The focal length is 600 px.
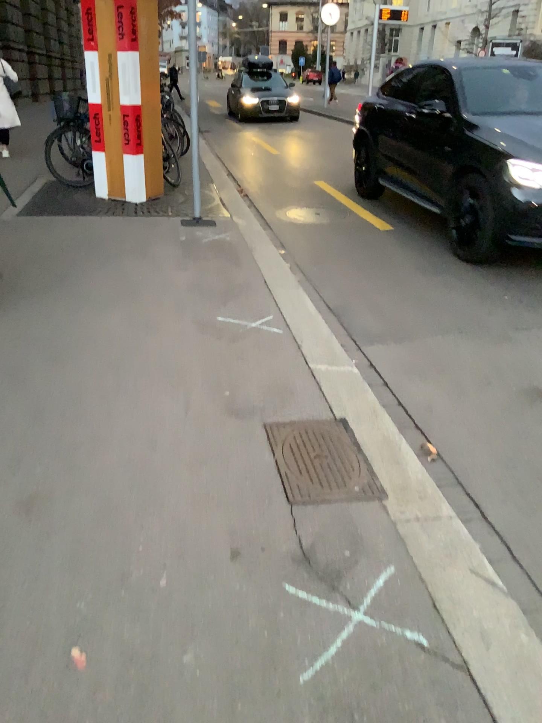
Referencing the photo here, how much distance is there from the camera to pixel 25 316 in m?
3.52

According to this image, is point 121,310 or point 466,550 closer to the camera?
point 466,550

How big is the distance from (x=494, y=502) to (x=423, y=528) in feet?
1.41

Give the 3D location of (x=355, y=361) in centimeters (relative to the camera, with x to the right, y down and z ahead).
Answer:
(48, 4, 336)

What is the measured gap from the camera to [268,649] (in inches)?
61.0

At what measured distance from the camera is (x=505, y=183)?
15.6ft

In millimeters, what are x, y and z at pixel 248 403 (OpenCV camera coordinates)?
(-97, 227, 2701)

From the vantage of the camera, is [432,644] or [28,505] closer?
[432,644]

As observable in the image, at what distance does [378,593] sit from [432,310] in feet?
8.83

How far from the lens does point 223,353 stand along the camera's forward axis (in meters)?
3.16

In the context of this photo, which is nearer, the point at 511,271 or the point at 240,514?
the point at 240,514

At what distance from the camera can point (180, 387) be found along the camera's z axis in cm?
281

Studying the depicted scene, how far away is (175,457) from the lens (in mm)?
2312

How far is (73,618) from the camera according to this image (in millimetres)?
1613

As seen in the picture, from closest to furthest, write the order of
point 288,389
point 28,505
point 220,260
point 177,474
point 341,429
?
1. point 28,505
2. point 177,474
3. point 341,429
4. point 288,389
5. point 220,260

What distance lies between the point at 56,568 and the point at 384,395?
1.79 m

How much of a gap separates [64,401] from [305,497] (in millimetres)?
1190

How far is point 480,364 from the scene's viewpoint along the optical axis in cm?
338

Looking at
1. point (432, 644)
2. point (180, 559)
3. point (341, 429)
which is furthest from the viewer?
point (341, 429)

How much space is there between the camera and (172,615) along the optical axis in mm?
1635

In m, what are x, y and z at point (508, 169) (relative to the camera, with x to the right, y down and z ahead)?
(1.88, -1.45, 4.73)

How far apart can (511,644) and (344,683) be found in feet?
1.61

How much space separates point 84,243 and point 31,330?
180 centimetres
